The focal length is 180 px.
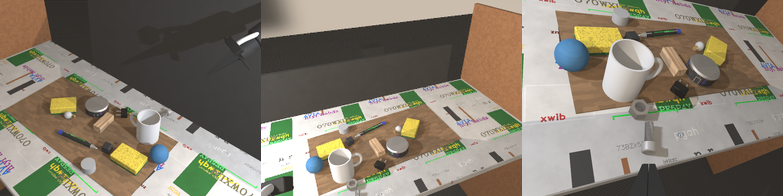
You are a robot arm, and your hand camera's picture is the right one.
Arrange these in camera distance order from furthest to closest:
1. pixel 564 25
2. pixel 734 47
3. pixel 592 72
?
pixel 734 47 → pixel 564 25 → pixel 592 72

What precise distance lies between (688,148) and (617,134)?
133 millimetres

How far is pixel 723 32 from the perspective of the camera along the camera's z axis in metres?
0.674

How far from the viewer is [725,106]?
0.448 metres

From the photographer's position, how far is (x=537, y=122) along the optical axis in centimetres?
27.4

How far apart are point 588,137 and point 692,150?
187 mm

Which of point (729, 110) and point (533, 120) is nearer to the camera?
point (533, 120)

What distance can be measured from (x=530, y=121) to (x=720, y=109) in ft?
1.239

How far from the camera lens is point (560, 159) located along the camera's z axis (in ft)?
0.844

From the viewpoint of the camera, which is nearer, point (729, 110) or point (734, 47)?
point (729, 110)

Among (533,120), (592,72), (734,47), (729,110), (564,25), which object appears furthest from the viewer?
(734,47)

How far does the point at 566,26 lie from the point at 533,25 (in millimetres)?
61

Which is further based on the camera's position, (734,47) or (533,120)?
(734,47)

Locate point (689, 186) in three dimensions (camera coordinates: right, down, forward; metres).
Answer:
(0.229, 0.546, 1.142)

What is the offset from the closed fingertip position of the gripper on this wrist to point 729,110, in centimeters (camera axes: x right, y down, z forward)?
(18.8, -0.7, 34.0)

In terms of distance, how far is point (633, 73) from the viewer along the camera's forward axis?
0.922 ft

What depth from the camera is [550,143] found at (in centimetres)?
26.4

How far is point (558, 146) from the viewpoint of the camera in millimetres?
265

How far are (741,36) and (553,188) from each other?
76.1 centimetres

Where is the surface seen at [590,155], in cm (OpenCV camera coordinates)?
(-9.3, 8.6, 27.4)

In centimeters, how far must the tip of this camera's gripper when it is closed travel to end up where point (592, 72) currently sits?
29.6

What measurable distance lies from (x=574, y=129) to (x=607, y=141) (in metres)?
0.055

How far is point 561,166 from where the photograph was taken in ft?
0.829

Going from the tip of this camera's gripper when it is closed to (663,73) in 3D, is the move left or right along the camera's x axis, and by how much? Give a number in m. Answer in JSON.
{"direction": "right", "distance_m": 0.028}

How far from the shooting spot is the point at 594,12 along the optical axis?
1.548 feet

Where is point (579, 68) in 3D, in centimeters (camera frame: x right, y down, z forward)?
(-12.8, -5.2, 32.0)
